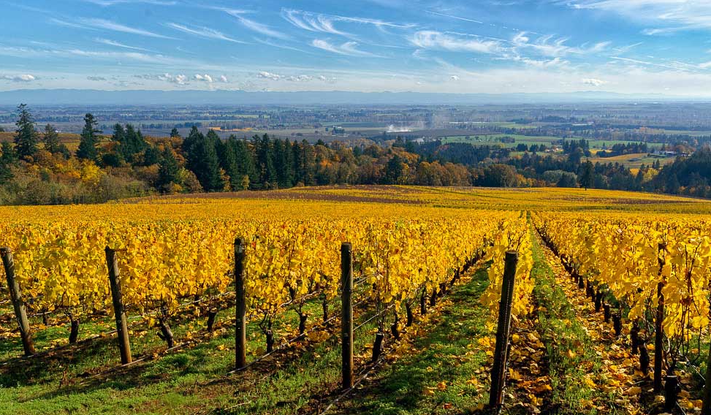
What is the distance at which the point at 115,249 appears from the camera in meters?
7.22

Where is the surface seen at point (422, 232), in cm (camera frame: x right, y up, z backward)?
(211, -80, -1284)

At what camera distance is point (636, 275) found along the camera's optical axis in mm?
6828

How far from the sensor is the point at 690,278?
5.70 m

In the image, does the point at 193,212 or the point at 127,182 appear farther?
the point at 127,182

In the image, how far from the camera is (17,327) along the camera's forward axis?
9.27 meters

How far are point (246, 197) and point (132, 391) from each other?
54.9 m

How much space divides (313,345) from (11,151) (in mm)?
89847

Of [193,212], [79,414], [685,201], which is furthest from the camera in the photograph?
[685,201]

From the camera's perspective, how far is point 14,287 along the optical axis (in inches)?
293

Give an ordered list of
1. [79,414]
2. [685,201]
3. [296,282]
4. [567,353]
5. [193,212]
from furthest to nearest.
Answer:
[685,201], [193,212], [296,282], [567,353], [79,414]

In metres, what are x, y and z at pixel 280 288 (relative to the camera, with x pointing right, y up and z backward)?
(-1.58, -1.71, -8.51)

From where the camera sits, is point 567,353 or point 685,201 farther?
point 685,201

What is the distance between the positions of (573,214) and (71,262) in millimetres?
38069

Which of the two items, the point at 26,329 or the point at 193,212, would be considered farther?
the point at 193,212

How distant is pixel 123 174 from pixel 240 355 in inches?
3065

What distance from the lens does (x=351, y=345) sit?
6.38 m

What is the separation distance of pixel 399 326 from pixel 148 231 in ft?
29.1

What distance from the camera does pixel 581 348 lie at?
25.1ft

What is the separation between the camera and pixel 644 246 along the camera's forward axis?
6.29 m

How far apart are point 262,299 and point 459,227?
1054 centimetres

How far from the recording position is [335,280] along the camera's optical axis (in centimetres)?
1038

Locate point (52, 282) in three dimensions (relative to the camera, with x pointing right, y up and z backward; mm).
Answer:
(-6003, -1486, -7840)
